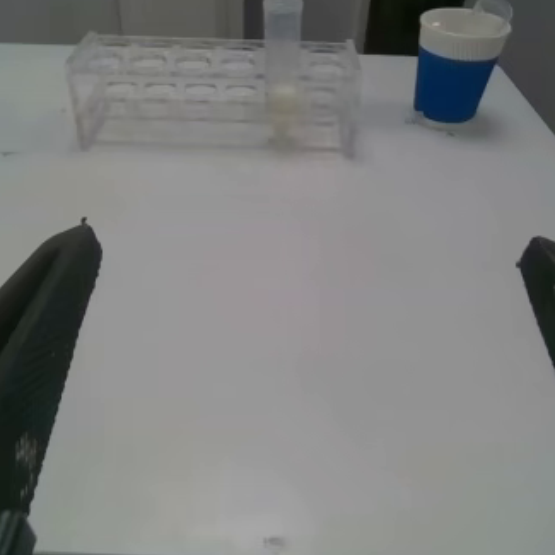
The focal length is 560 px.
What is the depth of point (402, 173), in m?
0.46
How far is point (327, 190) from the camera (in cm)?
44.0
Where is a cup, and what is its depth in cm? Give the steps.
Location: (463, 31)
Opposite edges: (457, 122), (466, 9)
Apparent size = √((466 − 457)² + (122 − 9)²) = 113 px
True size ≈ 10.1 cm
Distance = focal length × true size / apparent size = 560 × 10.1 / 113 = 50.1 cm
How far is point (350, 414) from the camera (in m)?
0.28
